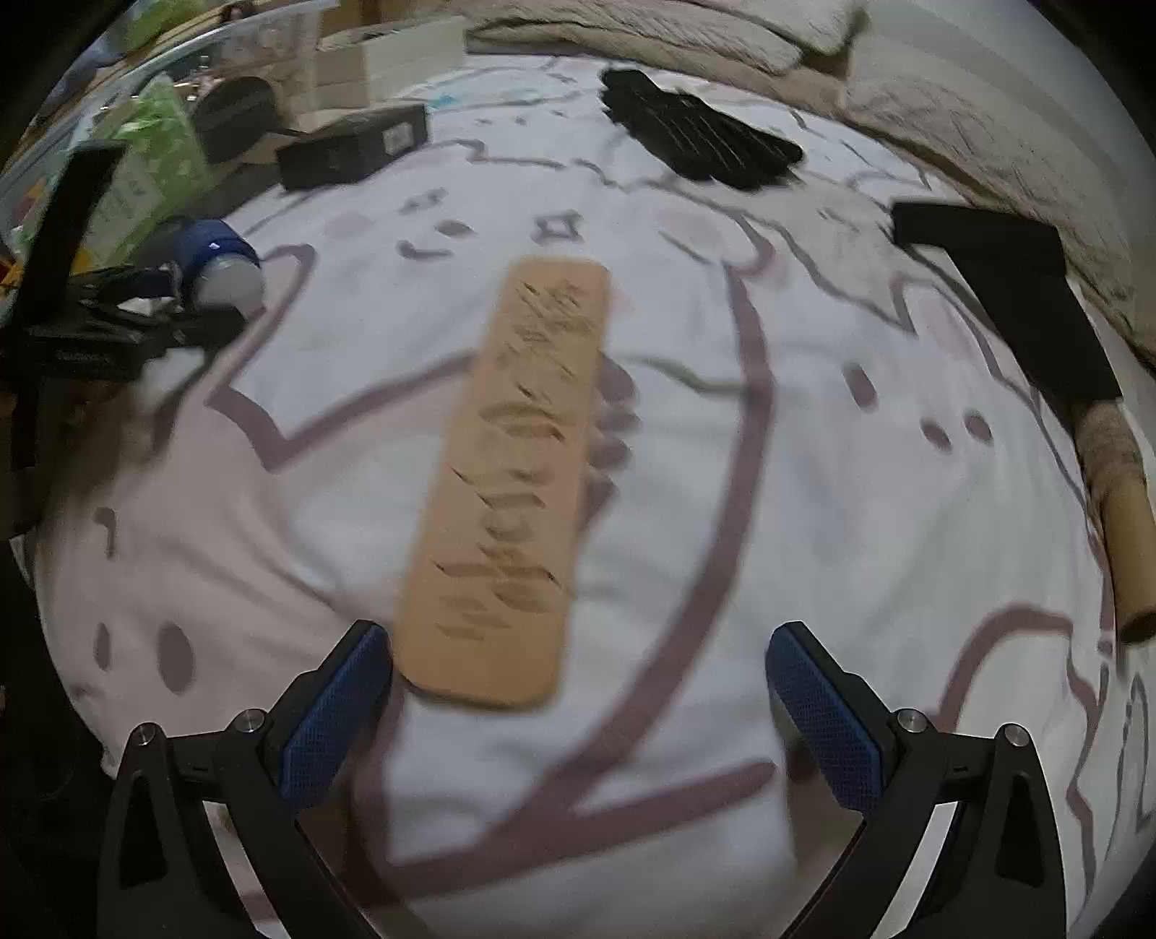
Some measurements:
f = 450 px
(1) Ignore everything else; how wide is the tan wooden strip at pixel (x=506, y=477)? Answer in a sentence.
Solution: The span of the tan wooden strip at pixel (x=506, y=477) from edge to edge is 4.5cm.
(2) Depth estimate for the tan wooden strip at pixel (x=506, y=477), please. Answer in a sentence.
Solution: The range from the camera to the tan wooden strip at pixel (x=506, y=477) is 13.0cm.
